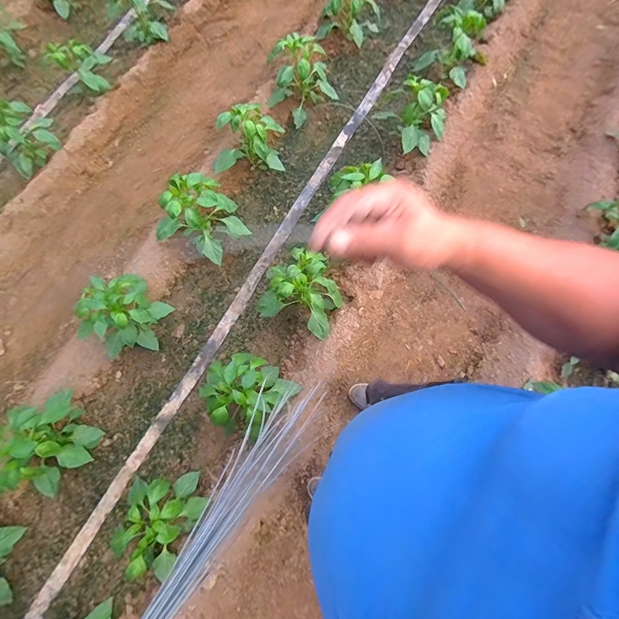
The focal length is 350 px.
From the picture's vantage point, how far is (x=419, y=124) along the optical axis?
161.6 cm

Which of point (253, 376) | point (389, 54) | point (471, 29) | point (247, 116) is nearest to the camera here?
point (253, 376)

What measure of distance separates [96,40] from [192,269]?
1483mm

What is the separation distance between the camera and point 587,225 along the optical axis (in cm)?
151.1

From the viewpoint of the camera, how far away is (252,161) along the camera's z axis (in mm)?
1622

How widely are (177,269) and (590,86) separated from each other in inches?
83.09

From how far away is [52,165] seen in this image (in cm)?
159.3

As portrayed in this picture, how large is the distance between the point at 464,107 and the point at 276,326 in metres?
1.323

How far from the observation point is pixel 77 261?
158.1cm

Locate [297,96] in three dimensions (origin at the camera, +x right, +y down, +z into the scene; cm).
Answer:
(-5.6, -101.2, 168.2)

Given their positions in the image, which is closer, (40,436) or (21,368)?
(40,436)

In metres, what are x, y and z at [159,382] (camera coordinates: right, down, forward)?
(-0.609, 0.298, 1.439)

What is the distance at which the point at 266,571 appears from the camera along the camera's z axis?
121.2cm

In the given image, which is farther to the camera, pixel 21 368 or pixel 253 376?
pixel 21 368

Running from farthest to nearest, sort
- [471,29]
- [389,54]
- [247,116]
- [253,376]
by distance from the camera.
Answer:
[389,54] → [471,29] → [247,116] → [253,376]

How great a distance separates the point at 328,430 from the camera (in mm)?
1324

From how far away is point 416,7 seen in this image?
1862 millimetres

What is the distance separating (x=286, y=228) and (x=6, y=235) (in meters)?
1.215

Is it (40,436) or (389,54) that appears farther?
(389,54)

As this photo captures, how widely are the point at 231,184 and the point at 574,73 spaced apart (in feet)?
5.720

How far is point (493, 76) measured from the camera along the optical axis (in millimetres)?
1682

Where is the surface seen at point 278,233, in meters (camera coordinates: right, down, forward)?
(-0.139, -0.343, 1.602)

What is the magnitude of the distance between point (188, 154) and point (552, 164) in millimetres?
1684
